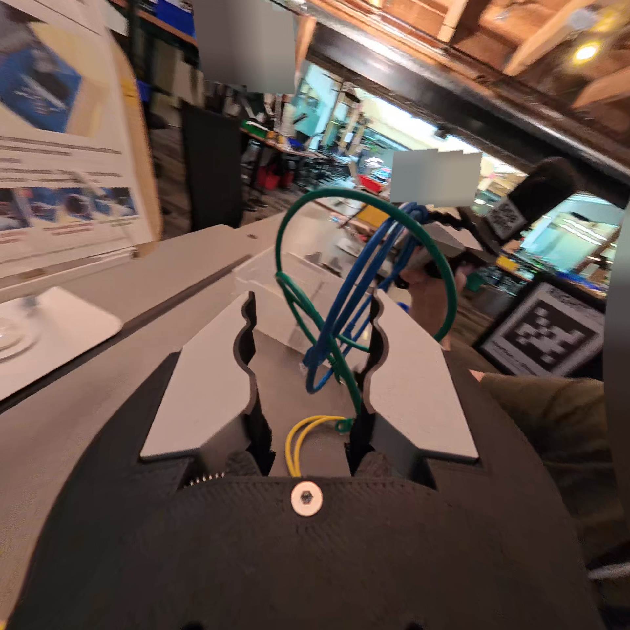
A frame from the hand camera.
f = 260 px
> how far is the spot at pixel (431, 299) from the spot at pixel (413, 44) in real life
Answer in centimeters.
Estimated: 641.5 centimeters.
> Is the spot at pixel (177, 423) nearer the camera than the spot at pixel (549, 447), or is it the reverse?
That would be the spot at pixel (177, 423).
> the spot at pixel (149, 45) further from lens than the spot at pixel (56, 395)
yes
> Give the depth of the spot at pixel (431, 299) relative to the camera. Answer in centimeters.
Close to 36.3 centimeters.
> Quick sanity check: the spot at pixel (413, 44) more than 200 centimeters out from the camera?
yes
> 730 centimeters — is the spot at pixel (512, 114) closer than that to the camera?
yes
